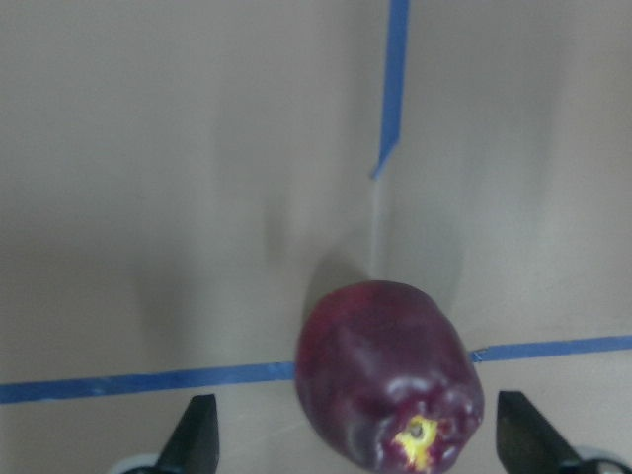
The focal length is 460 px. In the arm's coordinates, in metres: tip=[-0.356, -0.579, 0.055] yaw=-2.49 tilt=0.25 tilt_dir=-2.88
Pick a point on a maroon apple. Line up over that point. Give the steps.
Maroon apple: pixel (389, 390)
Going straight down, the gripper lands at: (317, 336)
Gap right in the image ≈ 0.019 m
Gap up in the image ≈ -0.005 m
Image right, in the arm's axes = (cos(yaw), sin(yaw)) = (cos(-2.49), sin(-2.49)) = (-0.795, -0.606)
Image up, in the arm's axes = (-sin(yaw), cos(yaw)) = (0.606, -0.795)
Move = gap right × image right + gap up × image up = 0.019 × (-0.795, -0.606) + (-0.005) × (0.606, -0.795) = (-0.018, -0.008) m
Goal = tip + move = (-0.356, -0.579) + (-0.018, -0.008) = (-0.374, -0.587) m
Distance to move = √((-0.018)² + (-0.008)²) = 0.01970 m
Already lined up (within 0.02 m)? 0.01970 < 0.02, so yes
